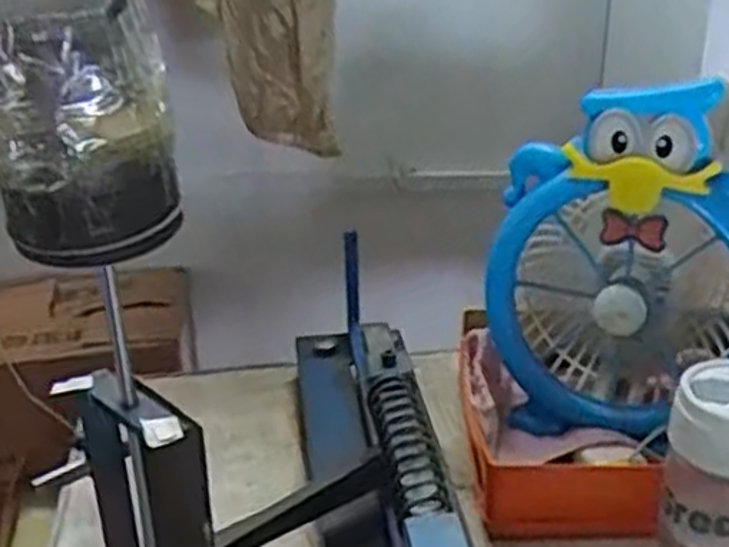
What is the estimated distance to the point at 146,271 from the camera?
4.318ft

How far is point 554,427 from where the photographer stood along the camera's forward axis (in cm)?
80.1

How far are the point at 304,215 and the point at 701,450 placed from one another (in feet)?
2.674

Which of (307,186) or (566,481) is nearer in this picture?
(566,481)

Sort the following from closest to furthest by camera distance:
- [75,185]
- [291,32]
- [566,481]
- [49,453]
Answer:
[75,185] → [566,481] → [291,32] → [49,453]

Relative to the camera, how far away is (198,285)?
1339 millimetres

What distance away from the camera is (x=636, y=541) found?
685 mm

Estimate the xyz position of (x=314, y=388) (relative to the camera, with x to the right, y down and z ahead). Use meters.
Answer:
(-0.046, 0.107, 0.882)

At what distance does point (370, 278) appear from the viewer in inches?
48.46

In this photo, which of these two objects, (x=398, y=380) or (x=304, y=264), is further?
(x=304, y=264)

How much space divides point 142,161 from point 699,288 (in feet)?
2.046

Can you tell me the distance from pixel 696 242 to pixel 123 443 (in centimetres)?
49.1

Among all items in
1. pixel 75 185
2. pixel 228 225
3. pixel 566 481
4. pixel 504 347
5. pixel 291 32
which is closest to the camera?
pixel 75 185

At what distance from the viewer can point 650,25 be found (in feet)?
4.016

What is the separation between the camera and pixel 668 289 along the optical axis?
2.689 feet

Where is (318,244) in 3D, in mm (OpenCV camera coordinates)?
(-65, -42, 1359)

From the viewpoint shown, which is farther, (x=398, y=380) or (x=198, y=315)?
(x=198, y=315)

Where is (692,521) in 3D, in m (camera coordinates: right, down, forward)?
(0.212, 0.161, 0.603)

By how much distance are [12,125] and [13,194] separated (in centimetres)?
2.4

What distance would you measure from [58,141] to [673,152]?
523mm

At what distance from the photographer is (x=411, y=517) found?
485mm

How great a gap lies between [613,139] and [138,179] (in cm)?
48.8

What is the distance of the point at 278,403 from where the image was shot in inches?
34.39
